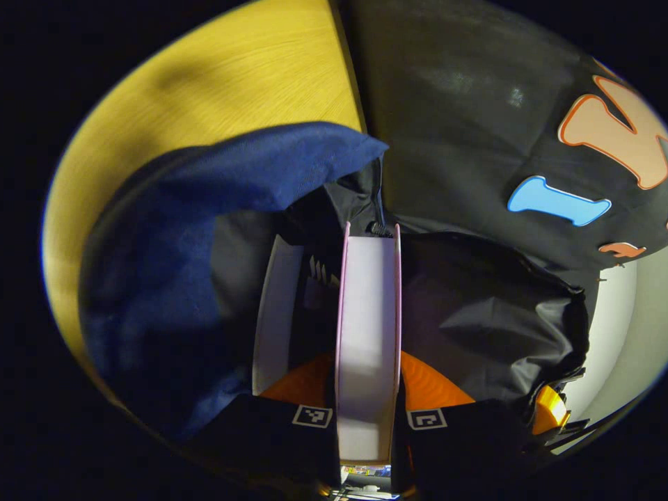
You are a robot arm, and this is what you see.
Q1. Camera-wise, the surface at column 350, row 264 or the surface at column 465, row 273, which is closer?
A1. The surface at column 350, row 264.

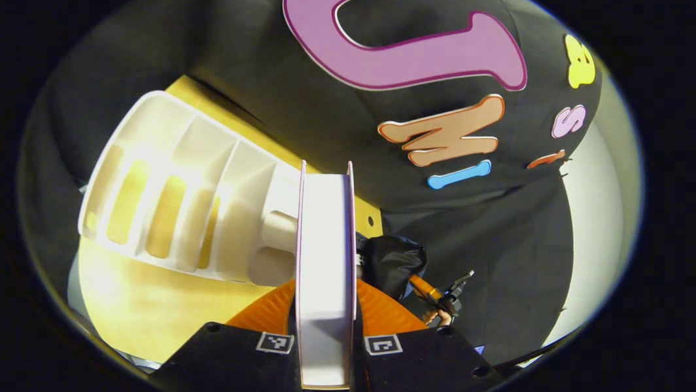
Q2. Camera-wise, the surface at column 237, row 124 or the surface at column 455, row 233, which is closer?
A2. The surface at column 237, row 124.

